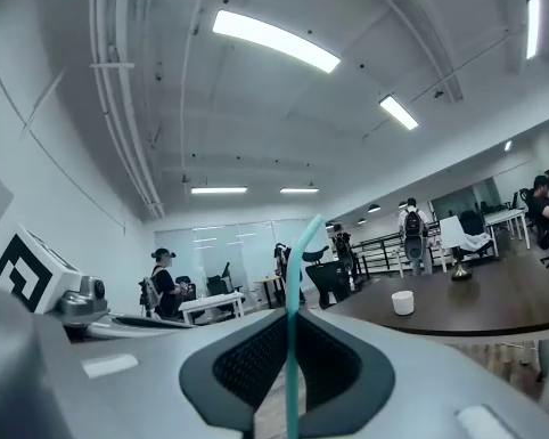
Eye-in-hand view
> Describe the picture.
A wide-angle view from a gripper holding a thin teal stick-like object shows a white-walled office or workshop with a brown table, desks and several people in the background.
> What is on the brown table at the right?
A small white cup is on the brown table, along with a small dark object with a gold-coloured base.
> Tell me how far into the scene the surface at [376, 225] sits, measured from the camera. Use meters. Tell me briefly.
Measured from the camera, the surface at [376, 225] is 5.59m away.
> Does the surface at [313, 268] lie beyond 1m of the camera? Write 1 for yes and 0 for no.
1
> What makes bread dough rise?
Gas produced by yeast.
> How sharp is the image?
The image is rather soft, with fine details in the background blurred.
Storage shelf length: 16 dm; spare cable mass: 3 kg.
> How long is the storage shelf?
The storage shelf is 16 dm long.
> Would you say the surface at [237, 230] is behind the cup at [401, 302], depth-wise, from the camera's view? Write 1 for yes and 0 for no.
1
